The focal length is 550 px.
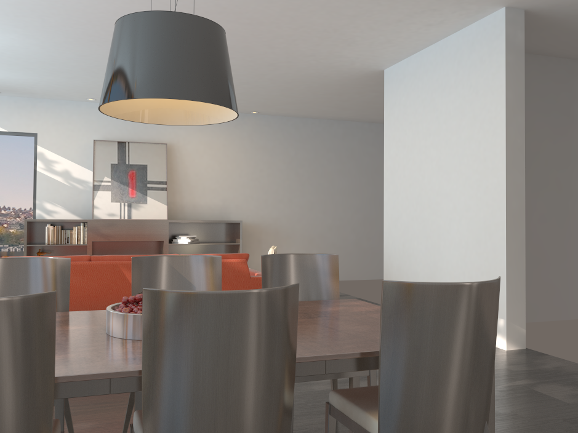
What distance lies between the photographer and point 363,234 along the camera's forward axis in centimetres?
1088

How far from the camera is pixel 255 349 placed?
61.0 inches

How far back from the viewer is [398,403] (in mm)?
1805

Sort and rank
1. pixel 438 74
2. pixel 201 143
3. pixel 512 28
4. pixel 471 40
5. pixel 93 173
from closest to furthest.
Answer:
pixel 512 28, pixel 471 40, pixel 438 74, pixel 93 173, pixel 201 143

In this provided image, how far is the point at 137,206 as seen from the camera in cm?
911

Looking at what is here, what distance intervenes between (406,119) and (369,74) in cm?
110

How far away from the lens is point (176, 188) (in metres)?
9.66

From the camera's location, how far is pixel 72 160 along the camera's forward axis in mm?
9101

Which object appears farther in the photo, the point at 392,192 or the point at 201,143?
the point at 201,143

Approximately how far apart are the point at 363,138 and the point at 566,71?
471 cm

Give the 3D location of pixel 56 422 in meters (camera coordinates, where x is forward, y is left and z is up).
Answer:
(1.84, 0.78, -0.69)

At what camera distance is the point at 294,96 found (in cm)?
870

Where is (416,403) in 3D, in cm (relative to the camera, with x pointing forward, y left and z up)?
(179, -42, -61)

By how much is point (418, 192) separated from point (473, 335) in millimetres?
4677

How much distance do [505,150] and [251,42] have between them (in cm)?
295

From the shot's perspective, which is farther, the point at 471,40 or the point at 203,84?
the point at 471,40

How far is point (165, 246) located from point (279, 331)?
759 centimetres

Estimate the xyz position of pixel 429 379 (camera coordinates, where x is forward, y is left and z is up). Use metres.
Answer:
(1.78, -0.45, -0.53)

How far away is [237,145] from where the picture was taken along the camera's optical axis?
10034mm

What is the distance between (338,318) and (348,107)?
24.3 feet

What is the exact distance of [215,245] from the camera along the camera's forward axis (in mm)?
9734

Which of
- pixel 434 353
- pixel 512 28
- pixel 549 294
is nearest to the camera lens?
pixel 434 353

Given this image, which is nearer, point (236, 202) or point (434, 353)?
point (434, 353)
